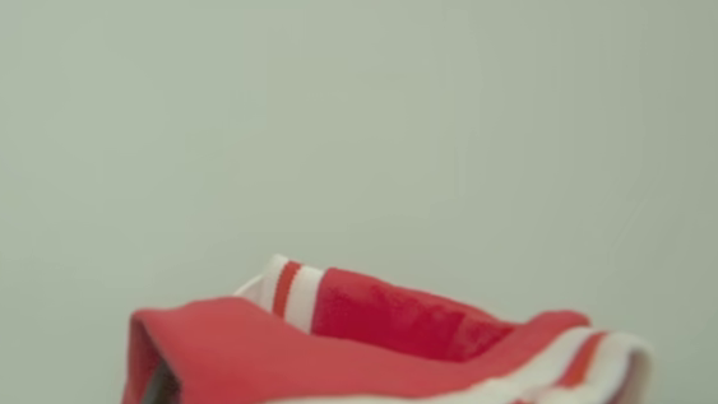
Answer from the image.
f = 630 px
From the lens, the spot at pixel column 46, row 135 is about 528 millimeters away.
Measured point to point, the spot at pixel column 670, row 366 and the spot at pixel column 482, row 278 are 173 millimeters apart.
Relative to the camera, the spot at pixel column 482, row 278 sits at a depth of 571 millimeters.
